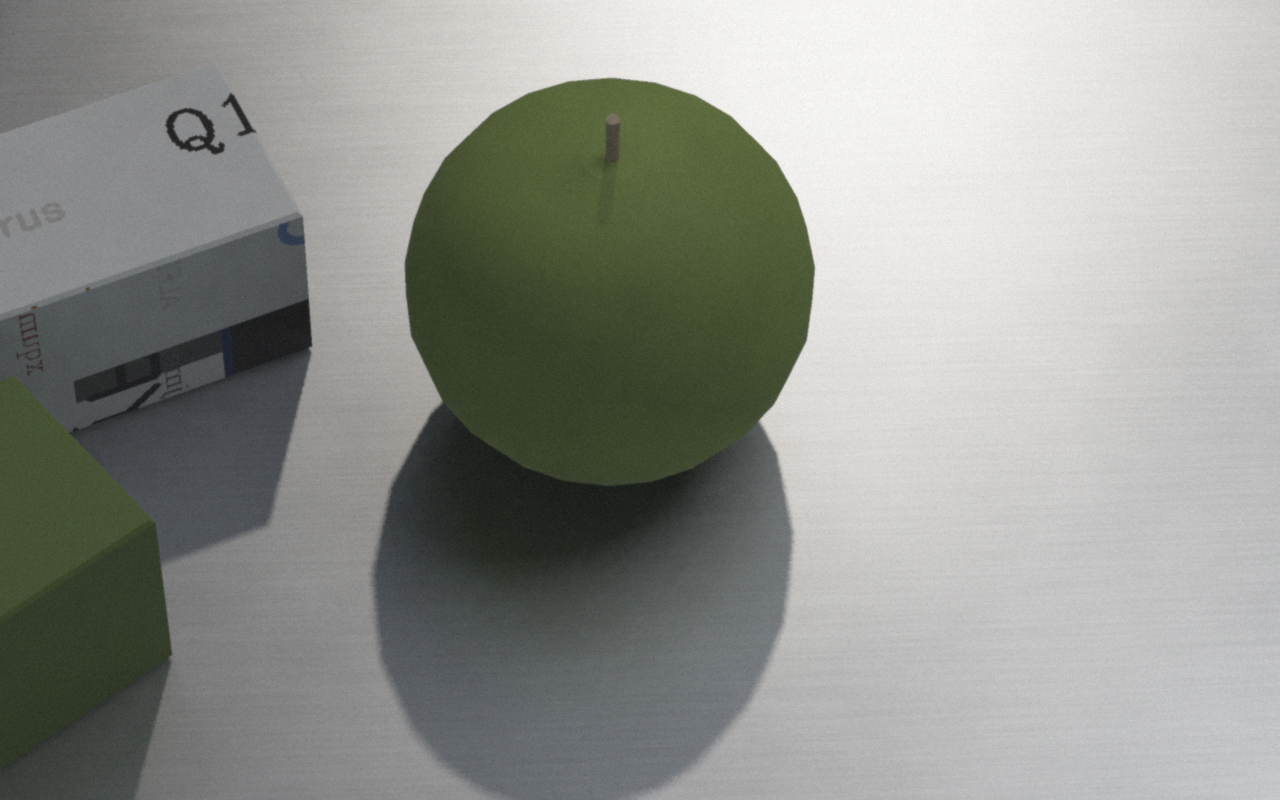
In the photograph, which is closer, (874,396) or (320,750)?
(320,750)

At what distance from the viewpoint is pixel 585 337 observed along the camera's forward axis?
73.0cm

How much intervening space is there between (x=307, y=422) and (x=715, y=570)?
0.084 meters

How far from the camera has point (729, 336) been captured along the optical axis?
73.7 cm

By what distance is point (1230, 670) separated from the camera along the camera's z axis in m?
0.757

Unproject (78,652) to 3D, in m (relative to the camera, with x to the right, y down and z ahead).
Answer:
(-0.099, 0.045, 0.731)

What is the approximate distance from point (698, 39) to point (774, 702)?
163 mm

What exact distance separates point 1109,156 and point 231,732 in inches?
8.61

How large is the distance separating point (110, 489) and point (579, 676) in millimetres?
93

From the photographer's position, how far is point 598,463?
0.748 m

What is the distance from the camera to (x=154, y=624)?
2.438 ft

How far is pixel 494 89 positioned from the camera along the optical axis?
0.841m

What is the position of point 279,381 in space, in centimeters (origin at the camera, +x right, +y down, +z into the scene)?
(-6.9, -0.4, 79.4)

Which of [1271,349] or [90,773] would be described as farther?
[1271,349]

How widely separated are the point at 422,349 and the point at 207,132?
0.062 metres

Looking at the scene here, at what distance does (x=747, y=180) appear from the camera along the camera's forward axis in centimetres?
74.4

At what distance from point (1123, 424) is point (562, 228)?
0.127m

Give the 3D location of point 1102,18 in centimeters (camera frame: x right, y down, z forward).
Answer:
(9.6, -7.9, 85.6)

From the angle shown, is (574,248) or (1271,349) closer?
(574,248)

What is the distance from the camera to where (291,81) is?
84.1 centimetres

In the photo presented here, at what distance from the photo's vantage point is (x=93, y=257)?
29.90 inches
